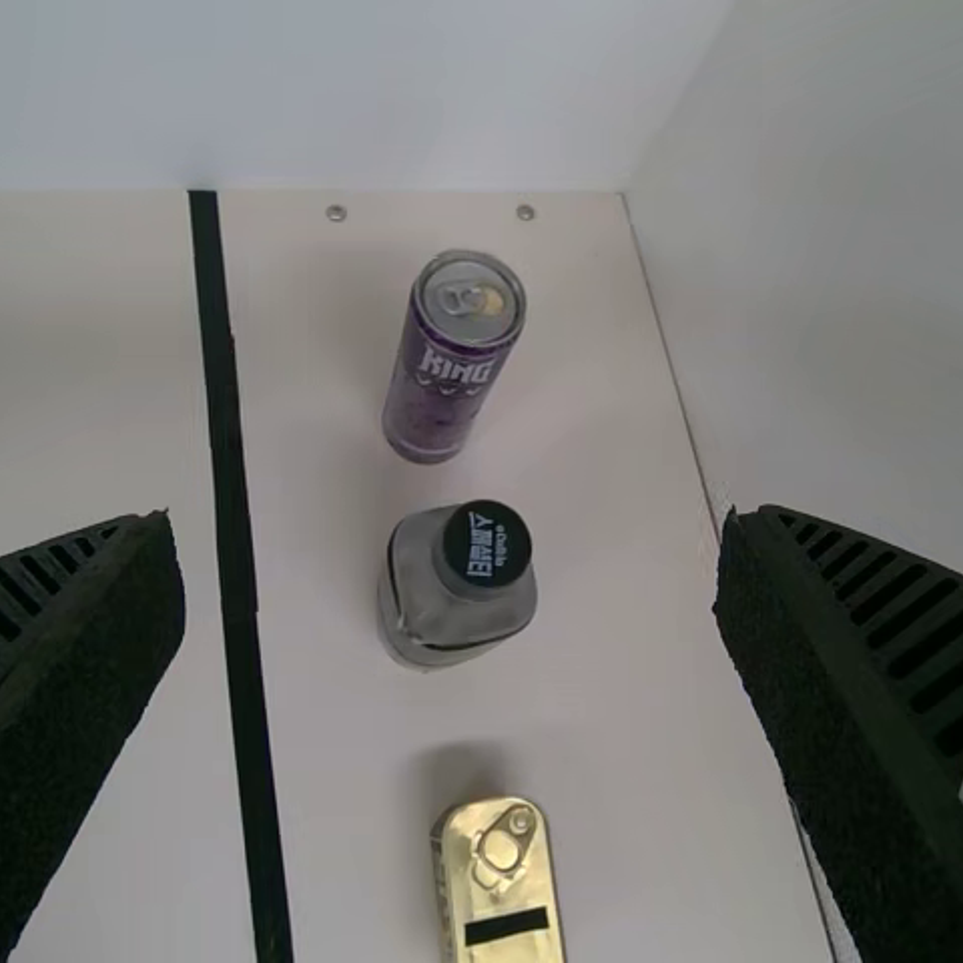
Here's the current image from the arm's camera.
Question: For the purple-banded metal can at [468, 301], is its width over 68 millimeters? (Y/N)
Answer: N

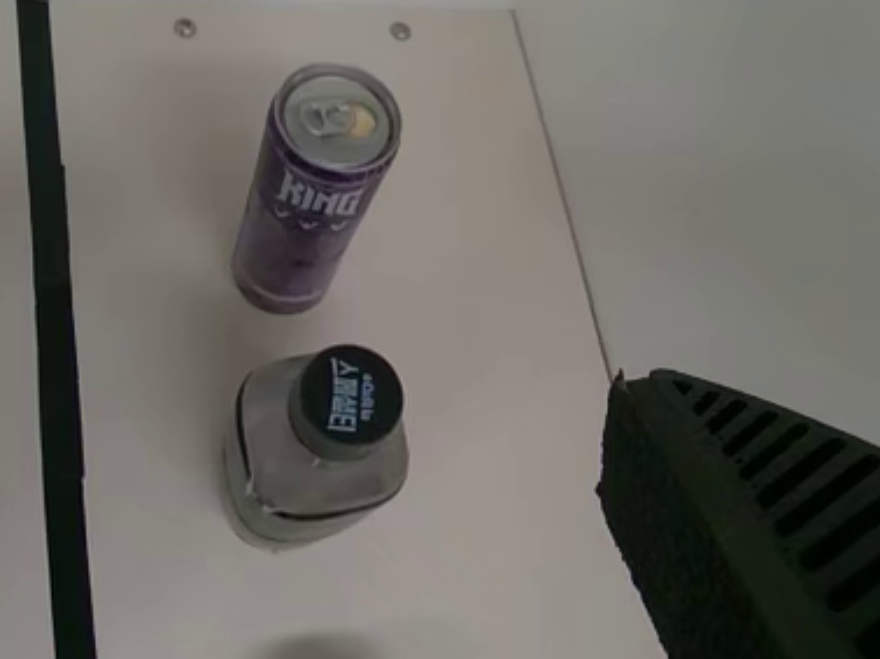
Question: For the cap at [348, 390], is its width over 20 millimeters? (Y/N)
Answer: Y

